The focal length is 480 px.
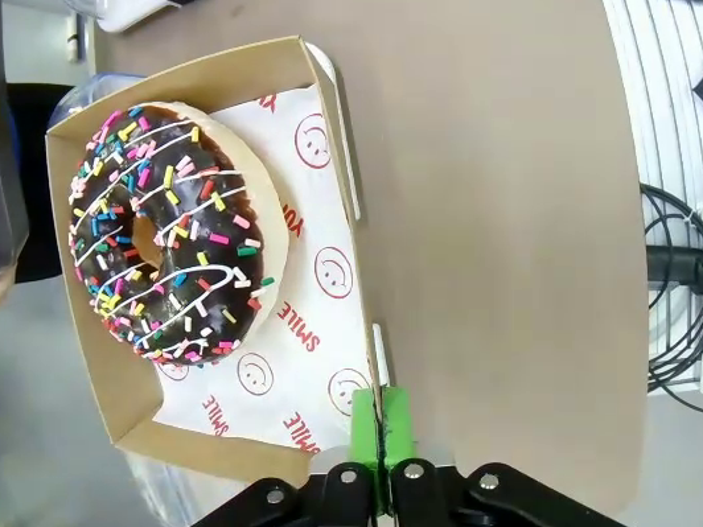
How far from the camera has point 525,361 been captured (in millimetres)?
424

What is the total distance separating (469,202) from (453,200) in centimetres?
1.5

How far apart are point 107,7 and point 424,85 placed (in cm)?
41.9

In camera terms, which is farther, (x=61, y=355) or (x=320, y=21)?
(x=61, y=355)

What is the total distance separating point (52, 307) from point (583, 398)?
2.390 meters

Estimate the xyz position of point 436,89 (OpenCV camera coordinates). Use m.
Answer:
(0.076, -0.157, 0.406)

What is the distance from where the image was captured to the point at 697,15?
40.9 centimetres

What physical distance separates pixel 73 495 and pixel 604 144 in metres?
3.190

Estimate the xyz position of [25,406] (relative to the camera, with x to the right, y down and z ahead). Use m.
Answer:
(-2.010, 0.862, 2.371)

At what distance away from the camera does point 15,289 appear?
7.172 feet

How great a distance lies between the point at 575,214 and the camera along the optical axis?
1.263 ft

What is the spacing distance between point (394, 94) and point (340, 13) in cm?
10.1

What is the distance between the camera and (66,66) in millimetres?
1780

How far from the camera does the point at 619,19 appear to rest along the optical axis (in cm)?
44.7

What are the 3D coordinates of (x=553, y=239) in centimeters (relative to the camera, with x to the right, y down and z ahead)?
(17.7, -2.2, 39.6)

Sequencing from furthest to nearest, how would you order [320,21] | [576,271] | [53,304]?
[53,304] > [320,21] > [576,271]

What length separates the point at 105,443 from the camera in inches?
82.95

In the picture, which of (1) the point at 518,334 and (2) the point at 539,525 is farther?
(1) the point at 518,334

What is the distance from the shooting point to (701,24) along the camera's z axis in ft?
1.346

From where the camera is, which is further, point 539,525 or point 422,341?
point 422,341

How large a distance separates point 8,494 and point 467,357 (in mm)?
4157

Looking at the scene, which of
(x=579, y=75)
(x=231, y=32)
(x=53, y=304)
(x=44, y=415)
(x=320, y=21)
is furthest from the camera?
(x=44, y=415)

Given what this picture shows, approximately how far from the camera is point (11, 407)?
2.456 meters
